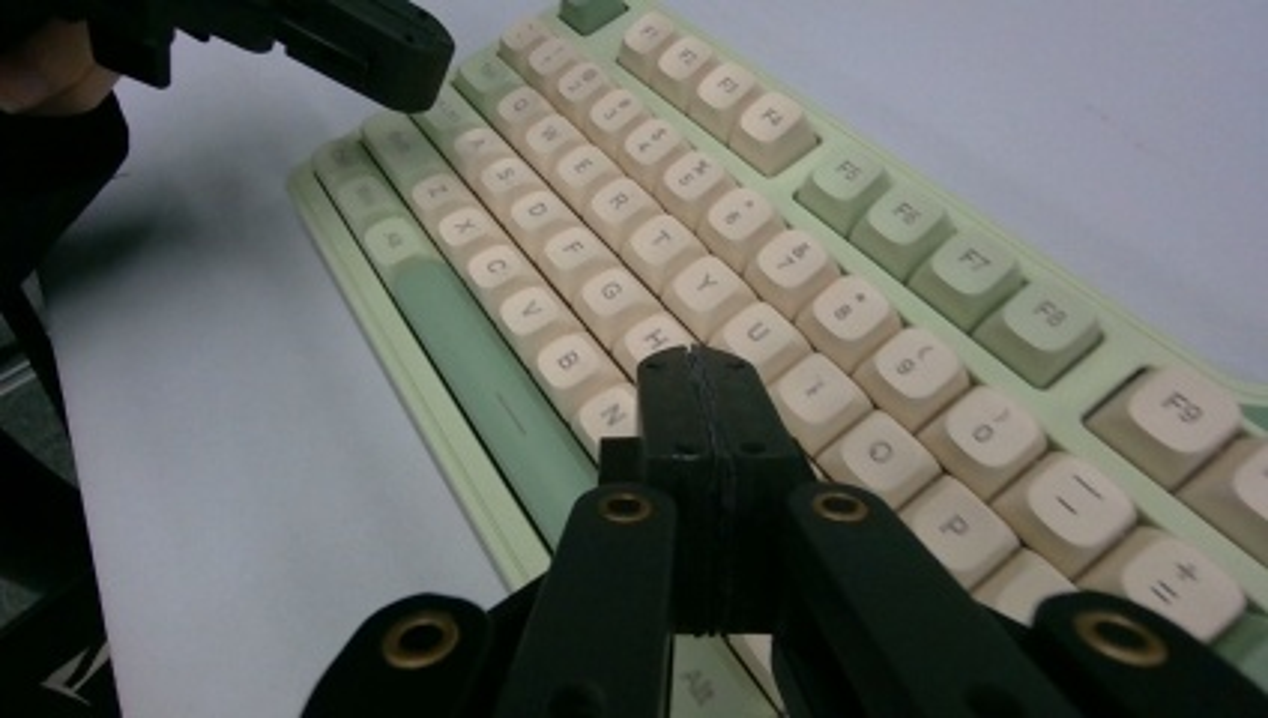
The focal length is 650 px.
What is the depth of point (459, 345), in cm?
16.6
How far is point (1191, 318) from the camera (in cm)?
16.9
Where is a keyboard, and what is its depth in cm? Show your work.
Pixel: (623, 204)
Endpoints: (326, 260), (1224, 378)
Span in pixels = √((1224 - 326)² + (378 - 260)²) = 906 px
True span ≈ 22.5 cm
Depth = focal length × true span / span in pixels = 650 × 22.5 / 906 = 16.1 cm
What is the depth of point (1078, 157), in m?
0.203
